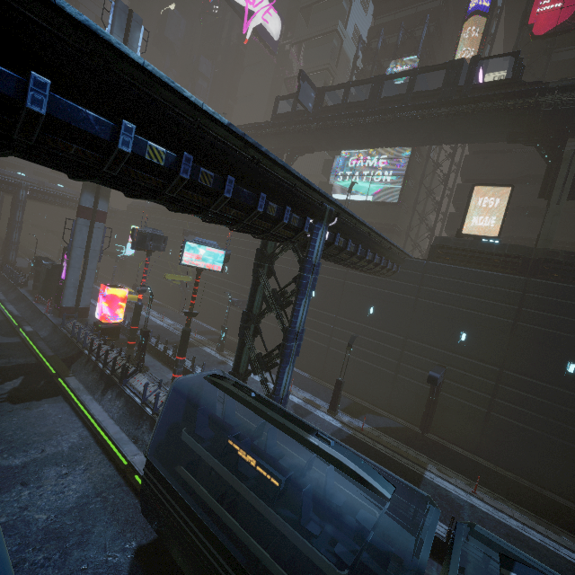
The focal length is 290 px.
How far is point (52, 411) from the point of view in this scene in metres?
15.2

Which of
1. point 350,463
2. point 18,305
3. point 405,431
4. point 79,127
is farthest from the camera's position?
point 18,305

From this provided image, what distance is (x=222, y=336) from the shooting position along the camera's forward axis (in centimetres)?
2678

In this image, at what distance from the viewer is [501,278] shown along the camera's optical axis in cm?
1866

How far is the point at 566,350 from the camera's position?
16812mm

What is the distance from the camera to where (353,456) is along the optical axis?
693cm

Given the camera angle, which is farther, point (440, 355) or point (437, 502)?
point (440, 355)

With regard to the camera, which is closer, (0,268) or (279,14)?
(0,268)

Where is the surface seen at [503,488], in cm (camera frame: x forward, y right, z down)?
(1595, 1199, 1114)

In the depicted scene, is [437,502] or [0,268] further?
[0,268]

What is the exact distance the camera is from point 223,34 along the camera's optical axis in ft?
205

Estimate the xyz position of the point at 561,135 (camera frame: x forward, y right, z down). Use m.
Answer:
(20.28, 19.30, -10.74)

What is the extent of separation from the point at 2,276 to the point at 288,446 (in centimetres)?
4261

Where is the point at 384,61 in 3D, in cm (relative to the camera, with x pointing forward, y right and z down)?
(3712, 1247, -2918)

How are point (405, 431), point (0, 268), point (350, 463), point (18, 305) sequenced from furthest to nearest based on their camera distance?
point (0, 268) > point (18, 305) > point (405, 431) > point (350, 463)

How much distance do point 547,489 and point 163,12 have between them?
3883 inches

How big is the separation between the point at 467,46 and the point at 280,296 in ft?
140

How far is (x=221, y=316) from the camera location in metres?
34.0

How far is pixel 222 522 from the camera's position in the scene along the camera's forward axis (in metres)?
8.00

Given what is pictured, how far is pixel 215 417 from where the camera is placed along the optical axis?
10531 millimetres

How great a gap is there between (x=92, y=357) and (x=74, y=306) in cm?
901

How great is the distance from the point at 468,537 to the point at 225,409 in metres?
11.6

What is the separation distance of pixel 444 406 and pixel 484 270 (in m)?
9.76
